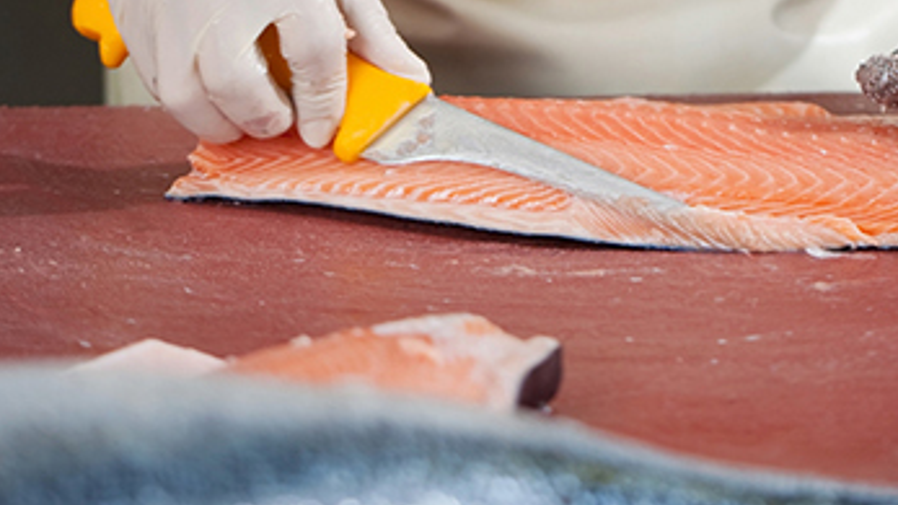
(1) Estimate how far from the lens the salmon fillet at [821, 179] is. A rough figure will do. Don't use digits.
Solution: ninety-nine centimetres
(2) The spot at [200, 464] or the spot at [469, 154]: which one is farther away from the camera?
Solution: the spot at [469, 154]
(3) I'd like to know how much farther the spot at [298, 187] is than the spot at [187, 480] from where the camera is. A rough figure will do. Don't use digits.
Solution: thirty-two centimetres
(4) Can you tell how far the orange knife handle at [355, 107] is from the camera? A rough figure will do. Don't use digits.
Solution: one hundred centimetres
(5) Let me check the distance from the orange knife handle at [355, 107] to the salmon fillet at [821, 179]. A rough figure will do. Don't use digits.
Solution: twenty centimetres
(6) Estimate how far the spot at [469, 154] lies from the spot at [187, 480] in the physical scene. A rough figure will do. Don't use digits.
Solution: thirty-four centimetres
